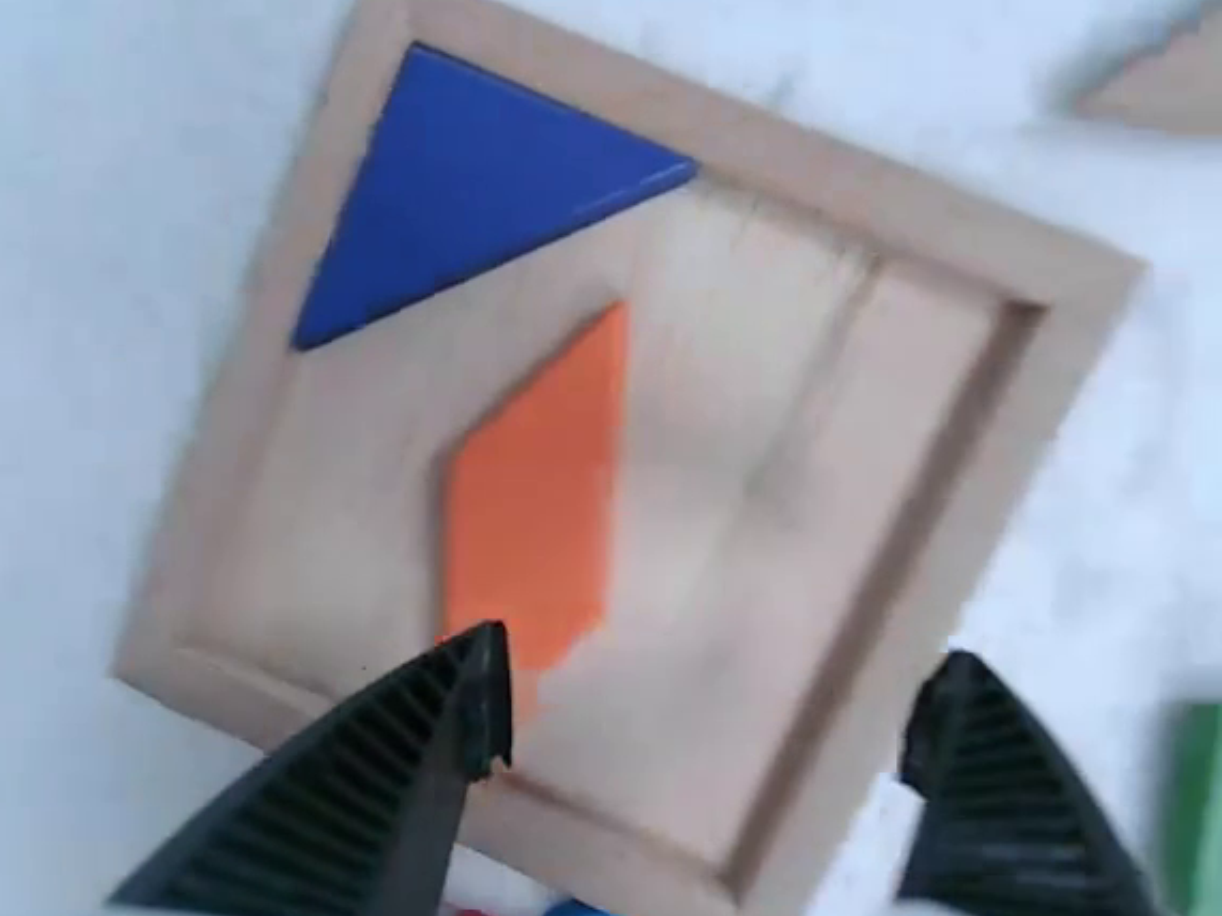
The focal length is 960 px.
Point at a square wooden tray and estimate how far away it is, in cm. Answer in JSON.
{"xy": [816, 182], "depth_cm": 15.0}
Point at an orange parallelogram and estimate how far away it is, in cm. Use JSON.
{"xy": [538, 489], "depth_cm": 16.1}
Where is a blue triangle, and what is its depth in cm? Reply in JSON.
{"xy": [463, 178], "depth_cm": 15.6}
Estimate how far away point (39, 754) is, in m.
0.187
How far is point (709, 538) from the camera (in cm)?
16.2
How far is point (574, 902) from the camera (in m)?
0.172
